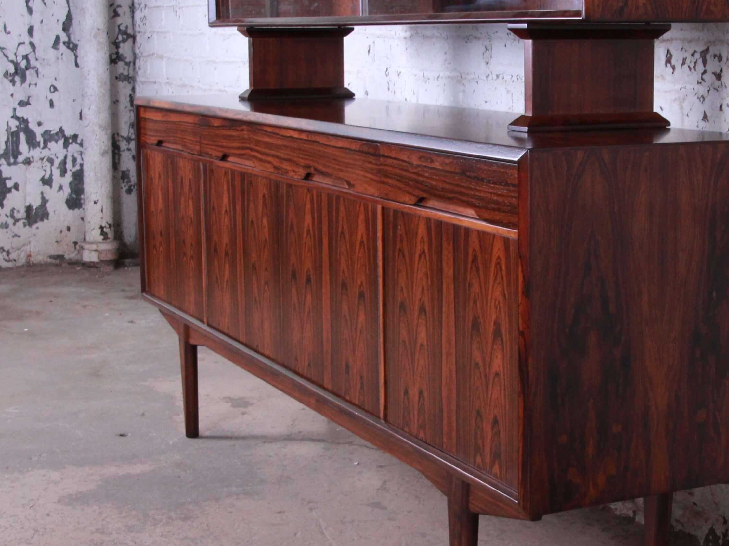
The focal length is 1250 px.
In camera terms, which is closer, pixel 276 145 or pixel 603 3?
pixel 603 3

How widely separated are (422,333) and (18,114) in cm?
410

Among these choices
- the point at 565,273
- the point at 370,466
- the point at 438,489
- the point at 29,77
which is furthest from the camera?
the point at 29,77

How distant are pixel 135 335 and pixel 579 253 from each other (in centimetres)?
299

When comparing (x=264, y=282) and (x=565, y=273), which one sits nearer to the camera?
(x=565, y=273)

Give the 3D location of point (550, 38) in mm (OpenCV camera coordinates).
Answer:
(331, -420, 2193)

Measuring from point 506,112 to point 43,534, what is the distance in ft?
4.69

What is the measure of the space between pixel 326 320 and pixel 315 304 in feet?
0.21

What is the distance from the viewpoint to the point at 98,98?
593 centimetres

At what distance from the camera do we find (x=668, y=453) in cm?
212

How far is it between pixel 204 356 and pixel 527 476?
255 cm

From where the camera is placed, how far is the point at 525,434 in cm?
201

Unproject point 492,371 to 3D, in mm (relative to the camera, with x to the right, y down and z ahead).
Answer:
(214, 164, 2083)

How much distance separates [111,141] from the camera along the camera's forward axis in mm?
6020

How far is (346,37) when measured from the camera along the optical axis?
407 centimetres

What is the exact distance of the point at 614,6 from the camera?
2039mm

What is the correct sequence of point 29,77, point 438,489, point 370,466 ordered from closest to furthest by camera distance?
point 438,489
point 370,466
point 29,77

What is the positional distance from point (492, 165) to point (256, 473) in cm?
151

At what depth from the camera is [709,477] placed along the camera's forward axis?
2.17m

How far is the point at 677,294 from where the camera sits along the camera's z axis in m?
2.07

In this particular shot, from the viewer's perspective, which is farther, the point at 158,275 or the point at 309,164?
the point at 158,275

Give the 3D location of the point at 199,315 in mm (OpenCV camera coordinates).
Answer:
(-432, 110, 3433)

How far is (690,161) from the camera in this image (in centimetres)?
204
